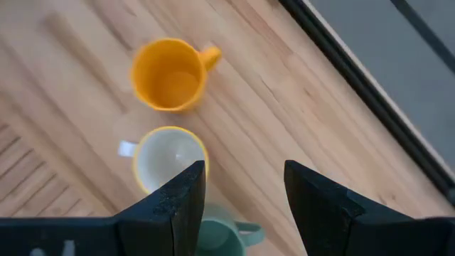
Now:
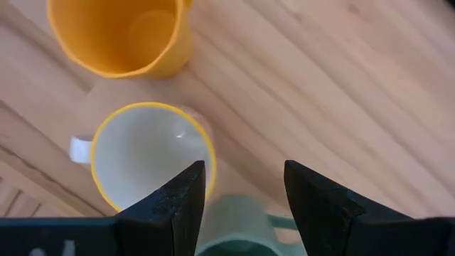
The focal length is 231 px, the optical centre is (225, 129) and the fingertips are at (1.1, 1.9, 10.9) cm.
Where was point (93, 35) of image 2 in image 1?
[147, 83]
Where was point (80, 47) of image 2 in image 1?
[142, 89]
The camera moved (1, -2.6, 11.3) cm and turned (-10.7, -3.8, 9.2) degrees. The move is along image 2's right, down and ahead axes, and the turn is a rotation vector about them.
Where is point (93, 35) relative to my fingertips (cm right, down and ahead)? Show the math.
In image 1: (147, 83)
Lens distortion: small
Without the rotation = (147, 83) rotated by (10.7, 3.8, -9.2) degrees = (150, 50)
Disparity in x = 150 - 93 = 57 px
Pixels from centre = 150 - 225 = -75 px
Depth = (focal length · move right - pixels from centre · move ahead) / disparity = (231 · 1 - (-75) · 11.3) / 57 = (231 - (-847.5)) / 57 = 1078.5 / 57 = 18.9 cm
Right of the camera = (x - centre x) · depth / focal length = (93 - 225) · 18.9 / 231 = -10.8 cm
Down from the camera = (y - centre y) · depth / focal length = (35 - 129) · 18.9 / 231 = -7.7 cm
From the fingertips = (right, down, depth) - fingertips = (-10.8, -7.7, 18.9) - (1.1, 1.9, 10.9) = (-11.9, -9.6, 8.0) cm
Would the fingertips close on that exact spot? no
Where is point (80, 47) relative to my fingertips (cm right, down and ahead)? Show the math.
In image 1: (142, 89)
Lens distortion: small
Without the rotation = (142, 89) rotated by (10.7, 3.8, -9.2) degrees = (147, 57)
Disparity in x = 147 - 80 = 67 px
Pixels from centre = 147 - 225 = -78 px
Depth = (focal length · move right - pixels from centre · move ahead) / disparity = (231 · 1 - (-78) · 11.3) / 67 = (231 - (-881.4)) / 67 = 1112.4 / 67 = 16.6 cm
Right of the camera = (x - centre x) · depth / focal length = (80 - 225) · 16.6 / 231 = -10.4 cm
Down from the camera = (y - centre y) · depth / focal length = (47 - 129) · 16.6 / 231 = -5.9 cm
From the fingertips = (right, down, depth) - fingertips = (-10.4, -5.9, 16.6) - (1.1, 1.9, 10.9) = (-11.5, -7.8, 5.7) cm
Would the fingertips close on that exact spot? no
